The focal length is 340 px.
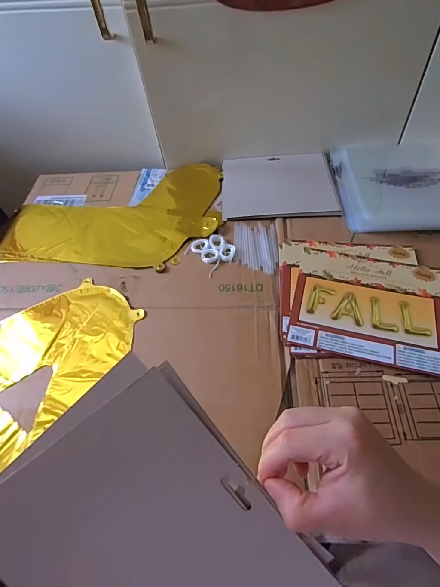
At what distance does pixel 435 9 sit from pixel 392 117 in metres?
0.17

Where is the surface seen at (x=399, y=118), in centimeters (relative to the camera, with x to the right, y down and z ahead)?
(33.7, -33.0, 60.6)

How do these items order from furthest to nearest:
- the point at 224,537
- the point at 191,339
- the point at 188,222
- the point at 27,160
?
the point at 27,160
the point at 188,222
the point at 191,339
the point at 224,537

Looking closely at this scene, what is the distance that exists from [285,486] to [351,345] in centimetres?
25.3

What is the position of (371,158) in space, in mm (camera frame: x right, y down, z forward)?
(295, -264, 635)

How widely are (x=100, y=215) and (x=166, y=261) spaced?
17.5cm

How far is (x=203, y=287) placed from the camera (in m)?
0.51

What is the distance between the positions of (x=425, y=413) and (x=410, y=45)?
56.5cm

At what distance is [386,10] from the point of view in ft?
1.67

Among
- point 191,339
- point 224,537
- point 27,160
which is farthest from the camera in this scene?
point 27,160

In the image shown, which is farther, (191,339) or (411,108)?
(411,108)

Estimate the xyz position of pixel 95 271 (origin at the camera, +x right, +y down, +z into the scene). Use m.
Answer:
(-0.194, -0.038, 0.545)

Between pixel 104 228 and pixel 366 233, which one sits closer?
pixel 366 233

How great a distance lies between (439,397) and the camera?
403mm

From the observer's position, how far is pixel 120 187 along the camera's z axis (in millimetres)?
667

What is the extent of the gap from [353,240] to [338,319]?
0.520 ft

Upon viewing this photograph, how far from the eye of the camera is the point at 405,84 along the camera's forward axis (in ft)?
1.85

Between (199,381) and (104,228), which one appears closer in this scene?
(199,381)

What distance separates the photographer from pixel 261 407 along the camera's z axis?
42.1 centimetres

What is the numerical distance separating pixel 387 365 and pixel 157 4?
1.875 ft

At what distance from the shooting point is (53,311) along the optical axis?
50.9 centimetres

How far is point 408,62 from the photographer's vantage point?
1.768 ft

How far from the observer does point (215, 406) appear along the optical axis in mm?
433
